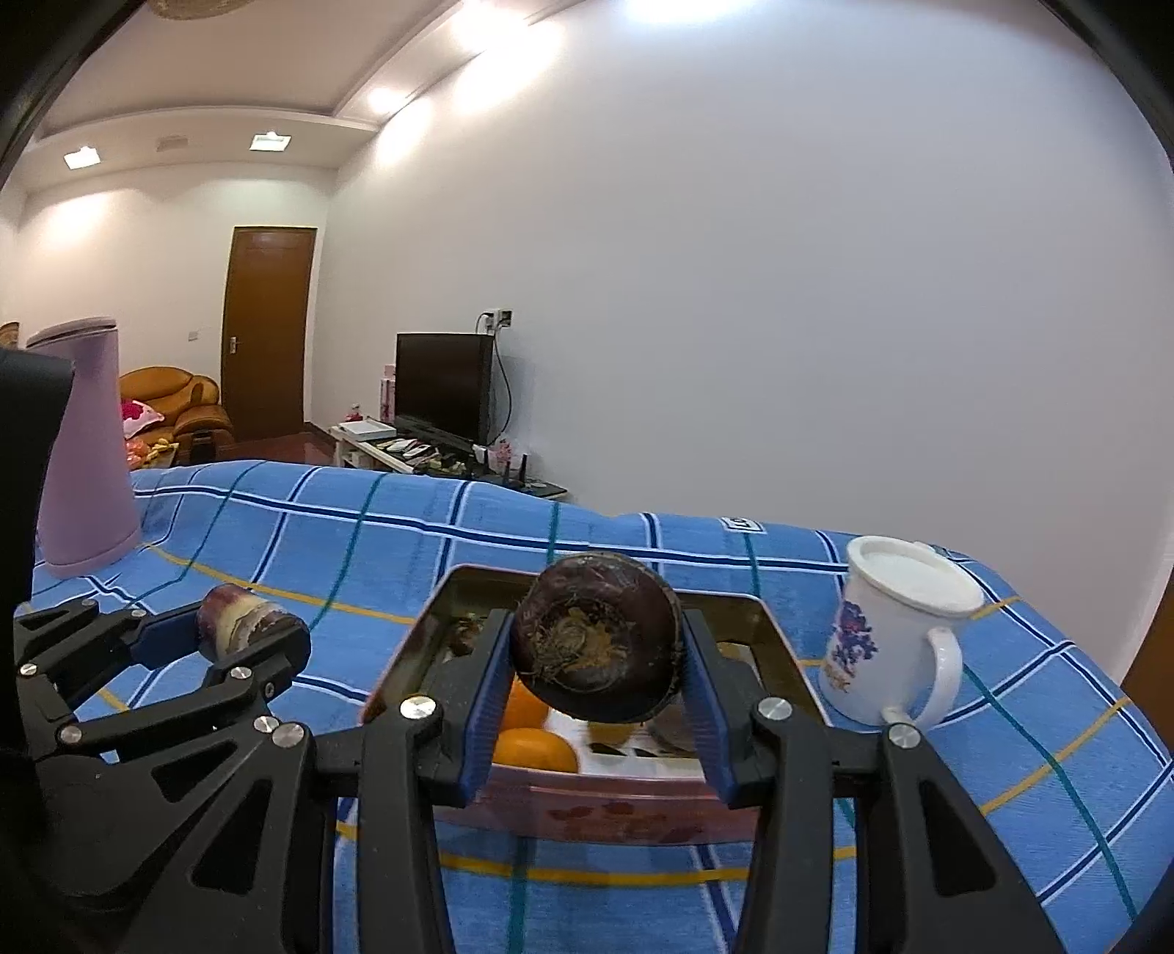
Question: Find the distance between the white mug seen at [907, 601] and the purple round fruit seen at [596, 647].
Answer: ~18.8 centimeters

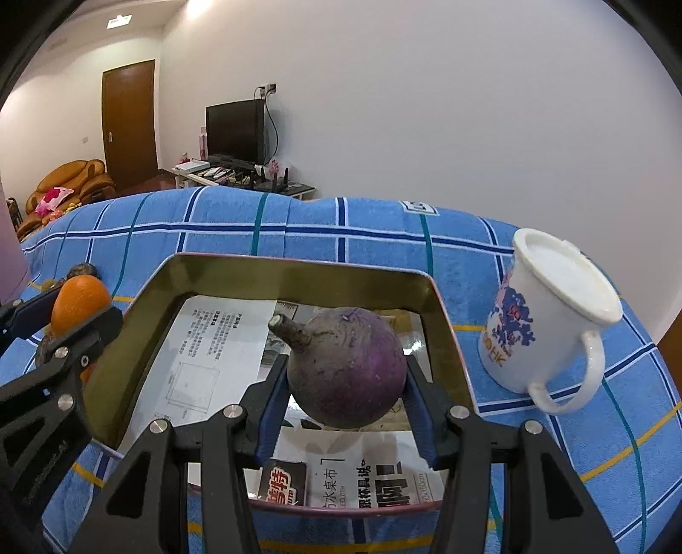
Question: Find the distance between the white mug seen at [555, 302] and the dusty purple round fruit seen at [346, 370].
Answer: ~12.0 centimeters

